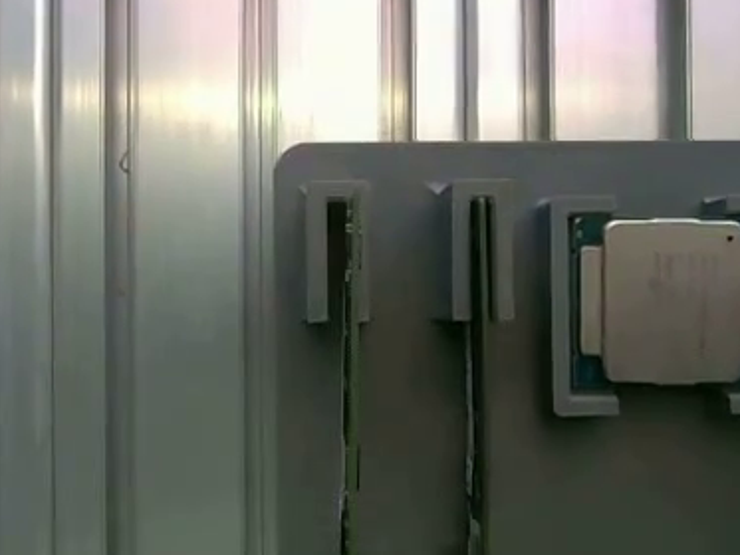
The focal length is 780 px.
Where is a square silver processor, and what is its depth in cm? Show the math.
Position in the image: (673, 276)
Opposite edges: (675, 221), (675, 383)
Apparent span = 383 − 221 = 162 px
True span ≈ 4.2 cm
Depth = focal length × true span ÷ apparent span = 780 × 4.2 ÷ 162 = 20.2 cm
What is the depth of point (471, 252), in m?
0.194
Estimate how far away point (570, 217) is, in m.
0.206
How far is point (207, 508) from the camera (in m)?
0.222
